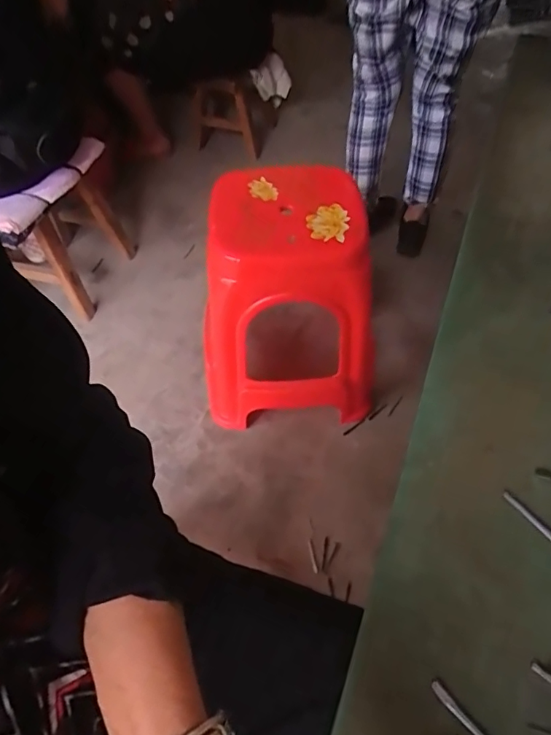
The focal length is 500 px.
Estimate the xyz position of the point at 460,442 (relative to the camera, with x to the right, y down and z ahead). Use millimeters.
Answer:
(185, 76, 504)

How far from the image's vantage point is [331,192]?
1.002 metres

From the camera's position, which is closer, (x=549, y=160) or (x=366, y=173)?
(x=549, y=160)

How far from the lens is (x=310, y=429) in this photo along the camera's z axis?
4.051 ft

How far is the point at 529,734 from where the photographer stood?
1.159 feet

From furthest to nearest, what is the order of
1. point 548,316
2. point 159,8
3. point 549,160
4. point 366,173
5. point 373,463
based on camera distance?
point 159,8, point 366,173, point 373,463, point 549,160, point 548,316

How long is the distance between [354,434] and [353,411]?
0.182 ft

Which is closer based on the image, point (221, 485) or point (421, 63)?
point (221, 485)

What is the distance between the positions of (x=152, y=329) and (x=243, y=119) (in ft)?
3.668

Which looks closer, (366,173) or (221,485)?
(221,485)

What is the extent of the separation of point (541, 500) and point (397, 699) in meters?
0.217

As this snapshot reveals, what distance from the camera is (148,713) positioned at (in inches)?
9.85

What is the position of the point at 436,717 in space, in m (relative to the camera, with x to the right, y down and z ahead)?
(0.115, 0.251, 0.360)

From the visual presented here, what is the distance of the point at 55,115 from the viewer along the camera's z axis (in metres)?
1.191

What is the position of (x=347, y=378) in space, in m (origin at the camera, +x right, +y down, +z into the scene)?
(0.158, 0.025, 1.101)

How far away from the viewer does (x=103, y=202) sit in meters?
1.495

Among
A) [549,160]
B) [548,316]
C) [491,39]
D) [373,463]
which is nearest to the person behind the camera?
[548,316]

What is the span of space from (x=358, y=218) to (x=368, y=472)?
0.534m

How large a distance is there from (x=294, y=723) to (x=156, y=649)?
0.273m

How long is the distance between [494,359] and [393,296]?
118.9 centimetres

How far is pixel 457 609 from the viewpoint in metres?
0.403

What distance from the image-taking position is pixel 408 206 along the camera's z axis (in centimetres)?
147.6

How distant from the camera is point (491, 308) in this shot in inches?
23.68
